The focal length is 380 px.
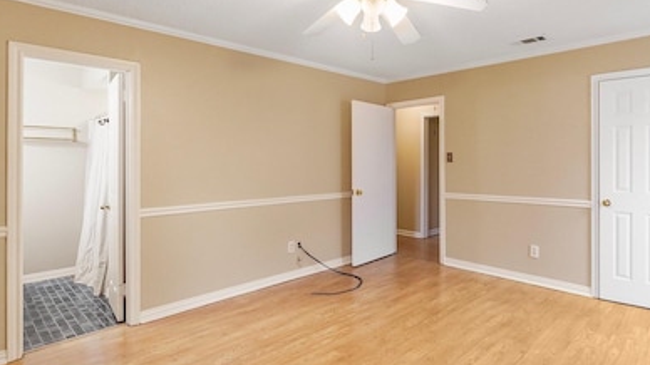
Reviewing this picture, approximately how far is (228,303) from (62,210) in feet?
8.29

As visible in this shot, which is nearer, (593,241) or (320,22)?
(320,22)

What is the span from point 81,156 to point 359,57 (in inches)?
135

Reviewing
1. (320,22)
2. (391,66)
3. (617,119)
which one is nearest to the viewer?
(320,22)

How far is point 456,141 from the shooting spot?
14.1 feet

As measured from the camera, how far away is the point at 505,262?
12.8ft

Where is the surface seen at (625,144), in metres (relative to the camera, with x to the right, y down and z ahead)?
(2.65, -0.33, 2.90)

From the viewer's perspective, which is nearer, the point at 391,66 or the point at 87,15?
the point at 87,15

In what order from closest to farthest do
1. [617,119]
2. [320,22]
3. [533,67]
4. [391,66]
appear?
[320,22] < [617,119] < [533,67] < [391,66]

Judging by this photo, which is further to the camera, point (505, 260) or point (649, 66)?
point (505, 260)

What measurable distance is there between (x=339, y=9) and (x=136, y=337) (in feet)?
8.96

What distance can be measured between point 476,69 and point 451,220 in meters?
1.78

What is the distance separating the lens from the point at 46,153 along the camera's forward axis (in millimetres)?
4851

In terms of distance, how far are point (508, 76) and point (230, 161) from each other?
9.75ft

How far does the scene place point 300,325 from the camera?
3.12 meters

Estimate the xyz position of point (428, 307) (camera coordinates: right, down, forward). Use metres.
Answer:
(0.93, 1.07, 3.26)

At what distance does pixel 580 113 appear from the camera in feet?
10.4

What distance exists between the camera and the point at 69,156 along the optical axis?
16.3ft

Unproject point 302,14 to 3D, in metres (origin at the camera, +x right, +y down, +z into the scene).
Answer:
(-0.13, -1.28, 2.89)

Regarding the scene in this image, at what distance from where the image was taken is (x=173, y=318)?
11.4 feet

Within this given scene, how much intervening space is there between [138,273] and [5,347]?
0.80 m

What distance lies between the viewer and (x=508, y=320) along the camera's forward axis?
288 centimetres

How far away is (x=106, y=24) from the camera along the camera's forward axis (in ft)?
10.5
